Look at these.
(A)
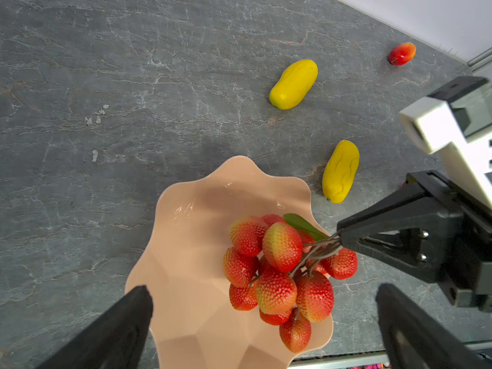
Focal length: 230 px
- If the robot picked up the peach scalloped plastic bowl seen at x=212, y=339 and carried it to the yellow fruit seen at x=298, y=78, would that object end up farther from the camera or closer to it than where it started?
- Farther
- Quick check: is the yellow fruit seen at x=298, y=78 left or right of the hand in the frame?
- Right
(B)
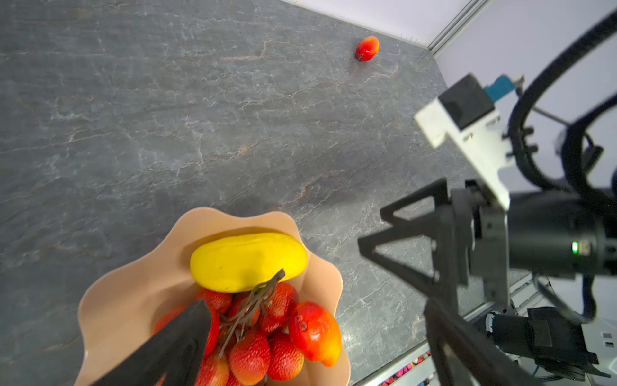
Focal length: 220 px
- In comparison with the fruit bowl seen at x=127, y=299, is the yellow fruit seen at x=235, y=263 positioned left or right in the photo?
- Right
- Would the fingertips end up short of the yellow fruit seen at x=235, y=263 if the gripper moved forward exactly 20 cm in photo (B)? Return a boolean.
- False
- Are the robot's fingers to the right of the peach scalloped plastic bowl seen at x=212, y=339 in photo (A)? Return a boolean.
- True
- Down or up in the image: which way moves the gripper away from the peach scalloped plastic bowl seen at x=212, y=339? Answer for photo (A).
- Up
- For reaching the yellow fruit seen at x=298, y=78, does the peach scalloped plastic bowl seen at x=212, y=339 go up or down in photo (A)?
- Up
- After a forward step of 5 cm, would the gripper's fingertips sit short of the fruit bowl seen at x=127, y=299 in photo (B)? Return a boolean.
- True
